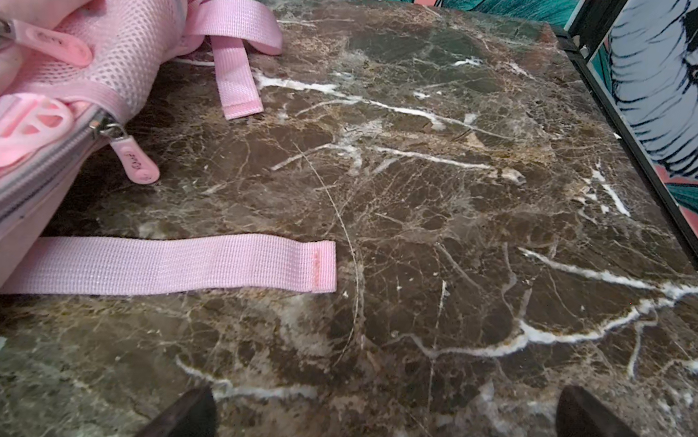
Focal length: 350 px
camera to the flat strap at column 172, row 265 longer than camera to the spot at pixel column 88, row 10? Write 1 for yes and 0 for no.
0
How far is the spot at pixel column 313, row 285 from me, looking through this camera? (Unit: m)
Somewhere near 0.174m.
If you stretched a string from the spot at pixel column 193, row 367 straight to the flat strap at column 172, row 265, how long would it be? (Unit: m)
My estimate is 0.046m.
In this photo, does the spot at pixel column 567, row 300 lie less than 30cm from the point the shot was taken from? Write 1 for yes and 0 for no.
1
